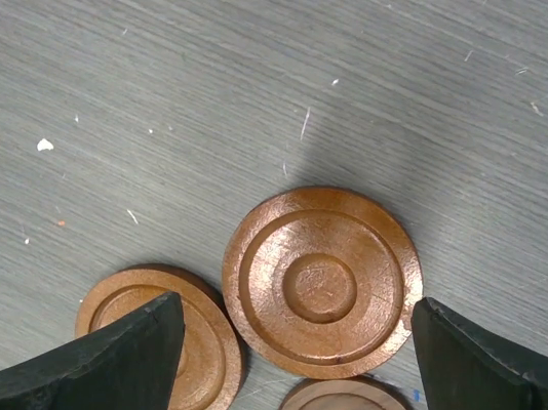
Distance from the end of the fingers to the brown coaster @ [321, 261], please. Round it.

9 cm.

